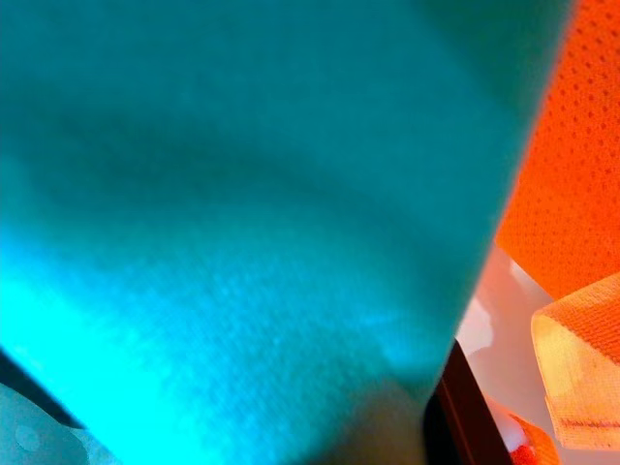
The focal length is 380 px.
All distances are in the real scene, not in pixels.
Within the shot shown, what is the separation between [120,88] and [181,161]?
0.01 meters

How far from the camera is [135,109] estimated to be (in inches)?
2.04

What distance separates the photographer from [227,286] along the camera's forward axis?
0.06 metres

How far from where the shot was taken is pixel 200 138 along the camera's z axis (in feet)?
0.18

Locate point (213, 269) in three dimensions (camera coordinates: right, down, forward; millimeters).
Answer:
(-13, 5, 54)

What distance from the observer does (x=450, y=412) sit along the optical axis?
6.2 cm

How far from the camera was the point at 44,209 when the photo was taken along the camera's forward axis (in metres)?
0.05

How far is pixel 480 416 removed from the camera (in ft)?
0.21

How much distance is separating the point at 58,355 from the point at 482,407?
6.7 centimetres

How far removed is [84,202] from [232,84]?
2.6 centimetres

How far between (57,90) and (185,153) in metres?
0.02

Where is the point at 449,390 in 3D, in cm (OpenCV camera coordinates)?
(2.5, 2.7, 6.5)

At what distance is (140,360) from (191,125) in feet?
0.11

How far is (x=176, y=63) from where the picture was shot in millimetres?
52

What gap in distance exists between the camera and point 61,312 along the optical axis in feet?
0.17

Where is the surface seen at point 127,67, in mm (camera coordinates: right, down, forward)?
(-24, -22, 50)

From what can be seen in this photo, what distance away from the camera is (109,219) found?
0.167 ft
